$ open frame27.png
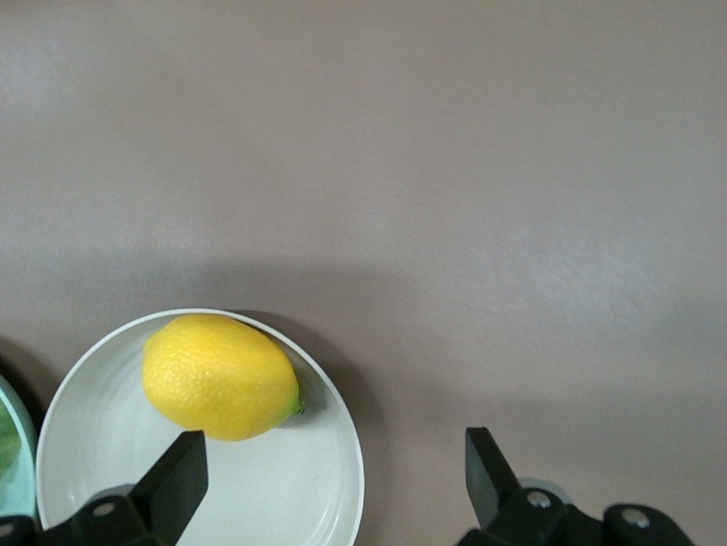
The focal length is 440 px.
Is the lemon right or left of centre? left
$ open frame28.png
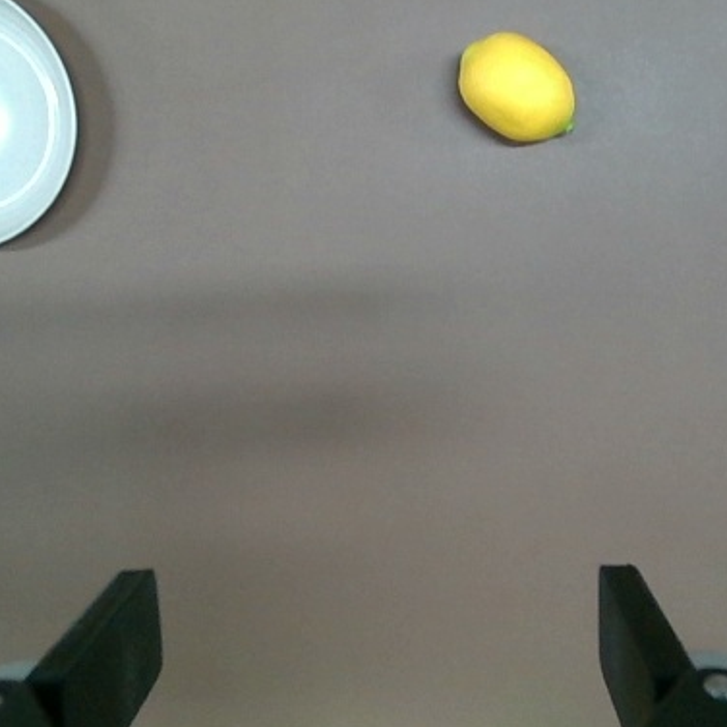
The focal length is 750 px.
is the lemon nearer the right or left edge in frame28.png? right
